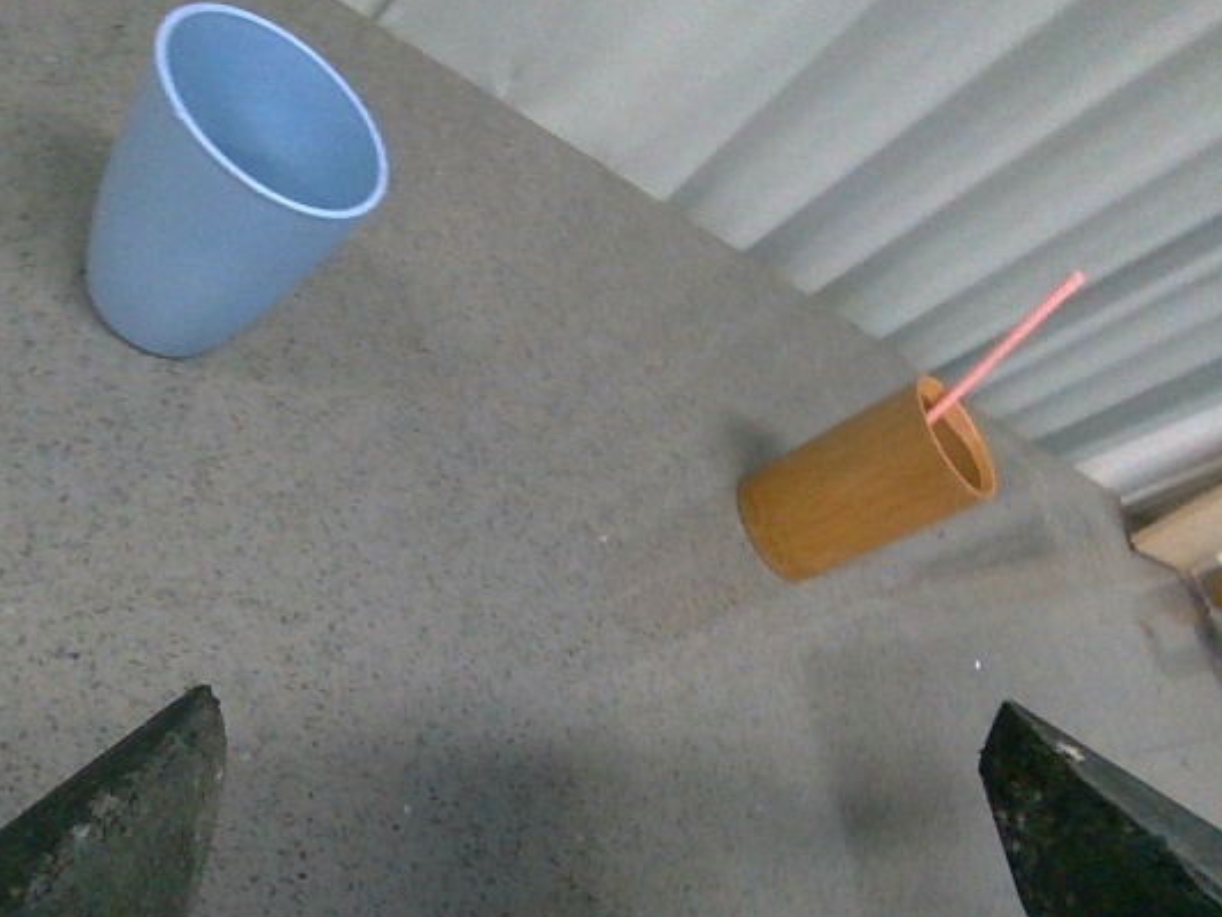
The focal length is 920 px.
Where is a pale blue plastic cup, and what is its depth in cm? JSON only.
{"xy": [235, 233], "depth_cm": 27.7}
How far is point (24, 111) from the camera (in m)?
0.35
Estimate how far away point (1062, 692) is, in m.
0.82
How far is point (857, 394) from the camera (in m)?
0.80
